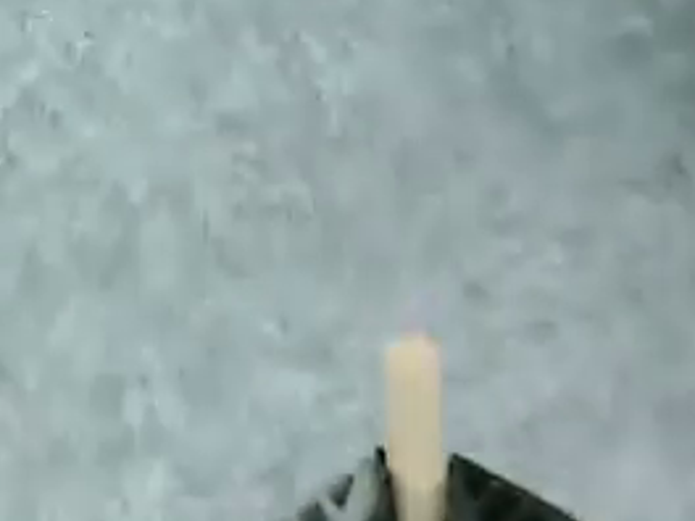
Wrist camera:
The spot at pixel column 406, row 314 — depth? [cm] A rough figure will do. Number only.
25
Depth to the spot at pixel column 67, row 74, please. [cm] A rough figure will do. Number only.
27
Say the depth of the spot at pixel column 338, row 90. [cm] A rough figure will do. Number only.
25
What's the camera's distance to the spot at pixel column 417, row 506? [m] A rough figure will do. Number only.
0.13
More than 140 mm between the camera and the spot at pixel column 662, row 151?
yes
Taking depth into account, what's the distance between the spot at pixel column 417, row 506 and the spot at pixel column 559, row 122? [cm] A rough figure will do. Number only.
13
